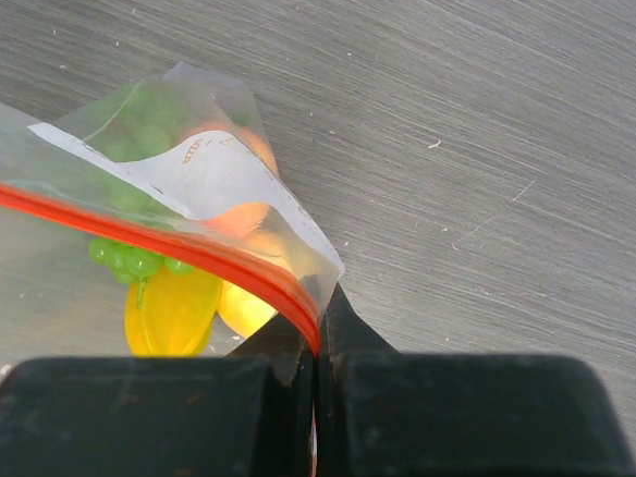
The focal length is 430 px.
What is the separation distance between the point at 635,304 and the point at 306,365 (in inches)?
17.60

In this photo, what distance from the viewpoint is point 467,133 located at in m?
0.36

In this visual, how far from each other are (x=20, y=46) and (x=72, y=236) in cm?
14.1

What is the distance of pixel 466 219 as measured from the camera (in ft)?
1.21

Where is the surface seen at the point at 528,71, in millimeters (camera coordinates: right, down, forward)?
(184, -146, 366)

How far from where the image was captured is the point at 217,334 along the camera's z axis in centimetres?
34.5

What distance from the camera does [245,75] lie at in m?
0.33

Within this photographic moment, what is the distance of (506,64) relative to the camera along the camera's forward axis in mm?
363

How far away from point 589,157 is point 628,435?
0.28m

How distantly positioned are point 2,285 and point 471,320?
37.7 cm

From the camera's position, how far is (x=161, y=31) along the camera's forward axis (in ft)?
1.05

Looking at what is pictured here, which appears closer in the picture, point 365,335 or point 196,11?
point 365,335

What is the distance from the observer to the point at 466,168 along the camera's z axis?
0.36 meters

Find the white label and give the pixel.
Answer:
[188,166]

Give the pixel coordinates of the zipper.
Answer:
(199, 255)

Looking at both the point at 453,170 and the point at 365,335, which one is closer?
the point at 365,335

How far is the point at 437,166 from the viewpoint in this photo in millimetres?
361

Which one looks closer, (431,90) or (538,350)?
(431,90)

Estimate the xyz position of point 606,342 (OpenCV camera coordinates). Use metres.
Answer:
(0.276, 0.099, 0.401)
